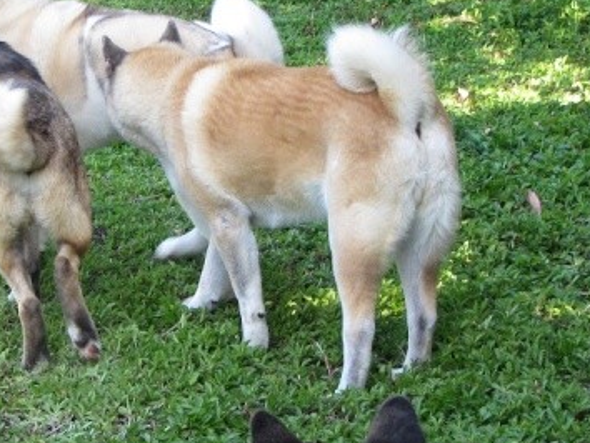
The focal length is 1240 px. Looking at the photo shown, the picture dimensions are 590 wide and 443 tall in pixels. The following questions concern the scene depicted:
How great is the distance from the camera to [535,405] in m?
5.02

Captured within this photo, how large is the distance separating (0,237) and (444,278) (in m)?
2.12

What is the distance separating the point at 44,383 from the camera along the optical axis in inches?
199

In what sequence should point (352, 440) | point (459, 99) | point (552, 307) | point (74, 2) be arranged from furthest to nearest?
1. point (459, 99)
2. point (74, 2)
3. point (552, 307)
4. point (352, 440)

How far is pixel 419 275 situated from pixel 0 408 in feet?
5.81

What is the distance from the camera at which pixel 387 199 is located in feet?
15.7

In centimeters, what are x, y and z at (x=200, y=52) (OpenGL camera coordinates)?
(-47, 85, -618)

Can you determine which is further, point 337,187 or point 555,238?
point 555,238

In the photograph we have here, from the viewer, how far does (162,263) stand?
629 centimetres

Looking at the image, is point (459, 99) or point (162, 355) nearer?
point (162, 355)

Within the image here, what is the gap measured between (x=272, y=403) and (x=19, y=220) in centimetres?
132

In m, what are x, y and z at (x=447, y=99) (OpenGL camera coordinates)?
(0.99, 0.80, -8.17)

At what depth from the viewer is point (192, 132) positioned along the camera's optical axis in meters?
5.42

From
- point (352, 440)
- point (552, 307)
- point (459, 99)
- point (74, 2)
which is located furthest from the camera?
point (459, 99)

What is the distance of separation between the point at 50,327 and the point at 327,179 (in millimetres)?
1525

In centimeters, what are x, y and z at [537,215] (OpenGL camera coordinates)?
(125, 3, -660)

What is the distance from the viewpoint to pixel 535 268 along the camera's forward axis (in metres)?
6.15

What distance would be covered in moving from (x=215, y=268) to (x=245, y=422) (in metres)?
1.09

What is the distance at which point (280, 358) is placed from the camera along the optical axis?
17.7ft

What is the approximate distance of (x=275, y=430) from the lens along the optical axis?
3.06 m

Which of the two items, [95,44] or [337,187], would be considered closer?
[337,187]

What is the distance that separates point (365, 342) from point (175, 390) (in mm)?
795

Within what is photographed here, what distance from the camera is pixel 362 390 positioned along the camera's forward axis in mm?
5072
